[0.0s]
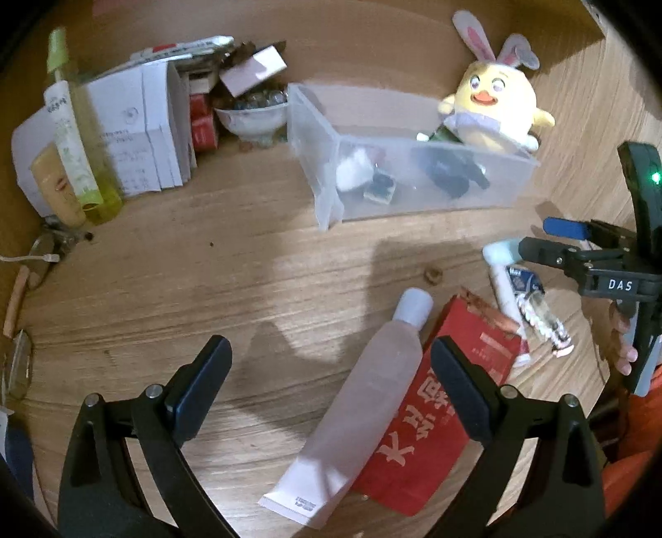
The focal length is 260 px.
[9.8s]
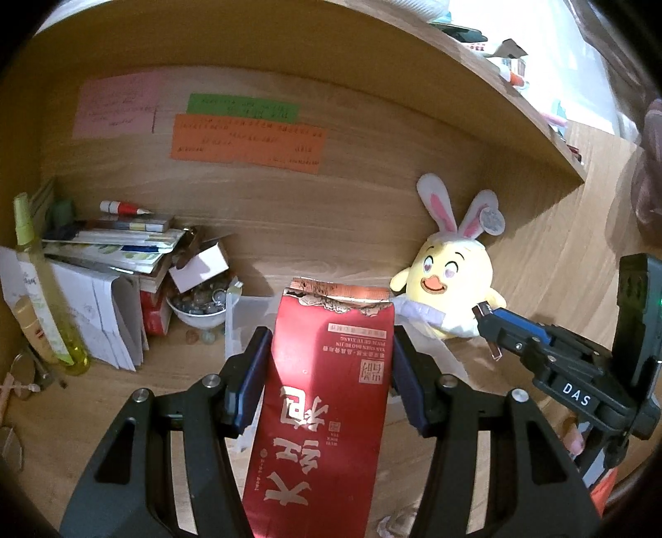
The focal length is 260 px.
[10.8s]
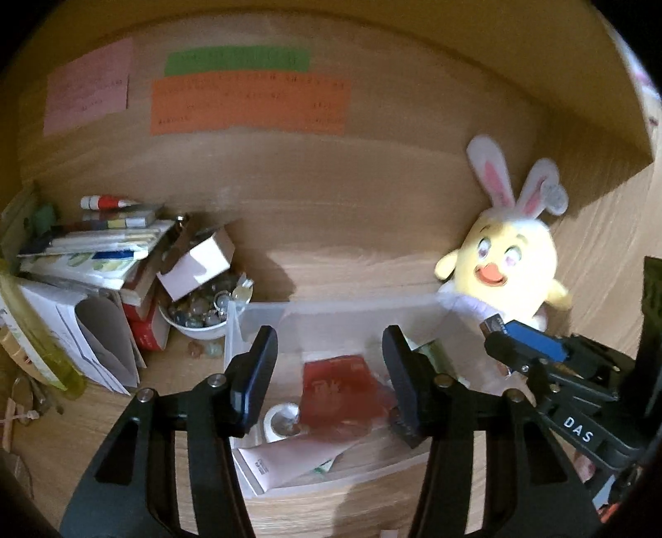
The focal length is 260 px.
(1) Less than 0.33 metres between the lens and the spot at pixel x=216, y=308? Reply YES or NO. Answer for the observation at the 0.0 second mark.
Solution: YES.
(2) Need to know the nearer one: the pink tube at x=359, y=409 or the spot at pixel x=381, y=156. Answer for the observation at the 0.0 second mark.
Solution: The pink tube at x=359, y=409.
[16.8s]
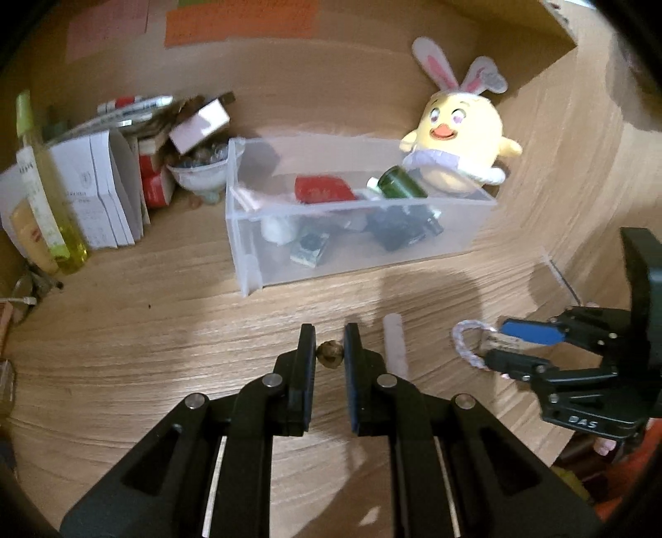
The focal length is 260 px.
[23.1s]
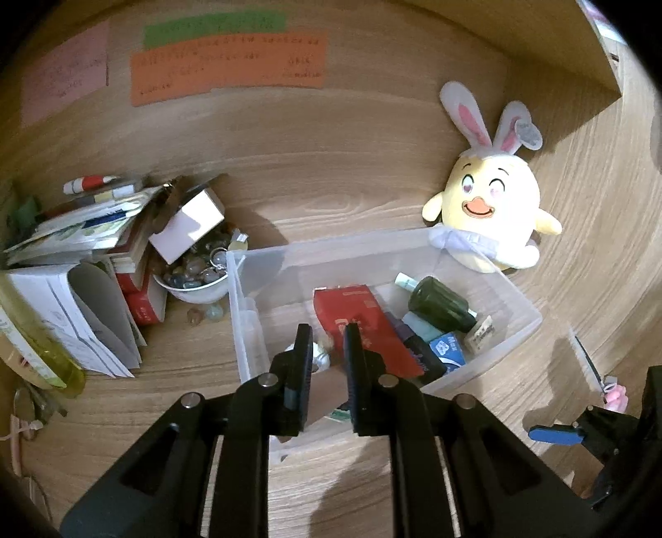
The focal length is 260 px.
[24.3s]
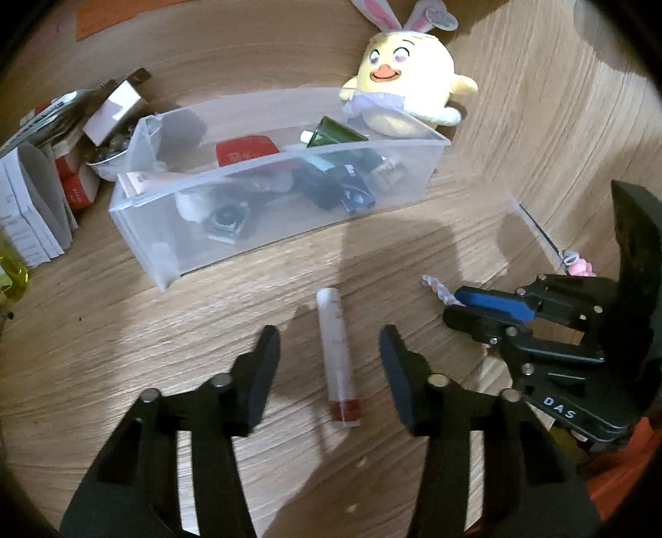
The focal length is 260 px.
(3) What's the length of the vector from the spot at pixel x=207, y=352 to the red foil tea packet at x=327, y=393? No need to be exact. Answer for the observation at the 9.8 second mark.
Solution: 0.25 metres.
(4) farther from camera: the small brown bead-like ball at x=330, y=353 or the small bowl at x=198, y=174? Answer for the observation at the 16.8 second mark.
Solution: The small bowl.
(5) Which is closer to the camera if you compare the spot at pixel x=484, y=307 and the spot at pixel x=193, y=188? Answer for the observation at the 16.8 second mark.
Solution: The spot at pixel x=484, y=307.
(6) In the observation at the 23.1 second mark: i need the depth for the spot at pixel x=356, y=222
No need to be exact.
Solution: 0.37 metres.
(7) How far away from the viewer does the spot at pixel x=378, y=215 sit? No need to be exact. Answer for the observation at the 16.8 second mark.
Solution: 0.19 metres.
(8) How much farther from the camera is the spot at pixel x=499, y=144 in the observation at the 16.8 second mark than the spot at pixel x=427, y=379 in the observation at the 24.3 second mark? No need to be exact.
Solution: 0.21 metres.
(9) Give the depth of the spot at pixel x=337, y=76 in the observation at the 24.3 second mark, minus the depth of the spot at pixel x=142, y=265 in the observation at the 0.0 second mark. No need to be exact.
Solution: 0.17 metres.
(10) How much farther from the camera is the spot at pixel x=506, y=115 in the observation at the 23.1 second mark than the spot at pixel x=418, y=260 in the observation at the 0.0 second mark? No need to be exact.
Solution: 0.08 metres.
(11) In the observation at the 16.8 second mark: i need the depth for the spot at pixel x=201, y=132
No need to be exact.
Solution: 0.24 metres.
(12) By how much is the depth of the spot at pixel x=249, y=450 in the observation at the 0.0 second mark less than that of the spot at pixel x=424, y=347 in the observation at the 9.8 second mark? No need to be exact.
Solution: 0.22 metres.
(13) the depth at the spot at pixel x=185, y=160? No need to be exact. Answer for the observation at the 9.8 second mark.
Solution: 0.27 metres.
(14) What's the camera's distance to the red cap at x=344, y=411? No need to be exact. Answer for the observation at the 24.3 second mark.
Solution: 0.11 metres.
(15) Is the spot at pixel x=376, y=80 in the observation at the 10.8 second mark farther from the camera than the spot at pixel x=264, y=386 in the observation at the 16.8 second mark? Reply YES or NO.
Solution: YES.
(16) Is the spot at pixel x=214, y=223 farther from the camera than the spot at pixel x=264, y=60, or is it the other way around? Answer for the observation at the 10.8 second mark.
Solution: The spot at pixel x=214, y=223.
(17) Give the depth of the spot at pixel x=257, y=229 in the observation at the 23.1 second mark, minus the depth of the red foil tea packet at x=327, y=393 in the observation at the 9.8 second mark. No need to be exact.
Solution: 0.22 metres.
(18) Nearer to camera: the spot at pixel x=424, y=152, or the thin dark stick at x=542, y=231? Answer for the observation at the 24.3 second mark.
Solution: The spot at pixel x=424, y=152.
